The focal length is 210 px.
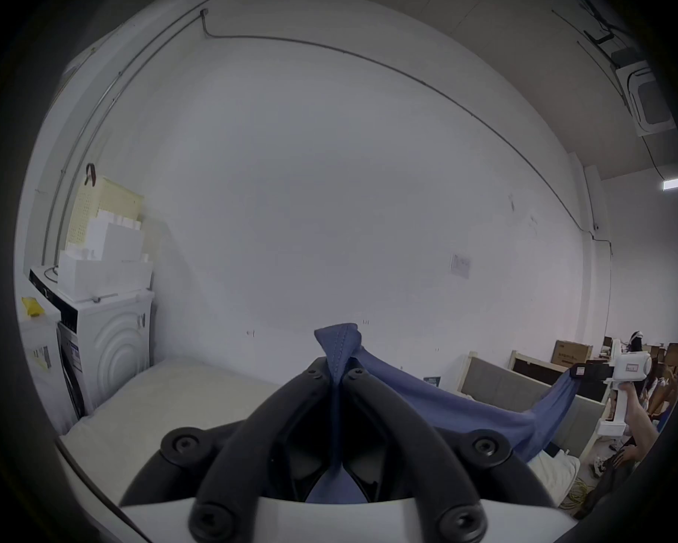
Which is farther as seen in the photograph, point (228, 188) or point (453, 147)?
point (453, 147)

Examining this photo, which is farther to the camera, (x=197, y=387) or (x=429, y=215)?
(x=429, y=215)

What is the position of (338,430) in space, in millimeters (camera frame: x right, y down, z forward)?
(0, 75, 82)

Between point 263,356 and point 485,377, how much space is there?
1489 millimetres

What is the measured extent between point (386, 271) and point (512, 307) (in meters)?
1.488

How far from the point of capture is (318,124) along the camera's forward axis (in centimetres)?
117.5

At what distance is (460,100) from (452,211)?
146.2cm

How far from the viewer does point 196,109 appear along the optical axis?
3.192 feet

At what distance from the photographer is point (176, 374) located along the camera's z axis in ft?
2.475

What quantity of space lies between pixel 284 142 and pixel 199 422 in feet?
4.910

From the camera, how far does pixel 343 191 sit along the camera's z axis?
1.216 meters

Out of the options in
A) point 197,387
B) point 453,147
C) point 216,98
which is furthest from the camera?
point 453,147

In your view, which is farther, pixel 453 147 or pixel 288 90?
pixel 453 147

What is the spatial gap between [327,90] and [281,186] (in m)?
0.883

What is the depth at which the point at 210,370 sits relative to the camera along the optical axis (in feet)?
3.086

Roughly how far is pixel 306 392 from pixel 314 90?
1.755m

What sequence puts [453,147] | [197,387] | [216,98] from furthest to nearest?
[453,147], [216,98], [197,387]

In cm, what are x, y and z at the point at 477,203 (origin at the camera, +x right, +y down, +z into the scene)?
(118.7, -57.4, 150.1)

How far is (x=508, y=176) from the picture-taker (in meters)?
1.671

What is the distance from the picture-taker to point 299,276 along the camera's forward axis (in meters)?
1.158

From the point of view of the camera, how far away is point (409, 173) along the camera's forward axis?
1.334 meters

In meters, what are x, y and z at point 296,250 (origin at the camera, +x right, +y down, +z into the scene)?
(-0.233, -0.115, 1.153)

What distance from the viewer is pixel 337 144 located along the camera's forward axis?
3.957 feet
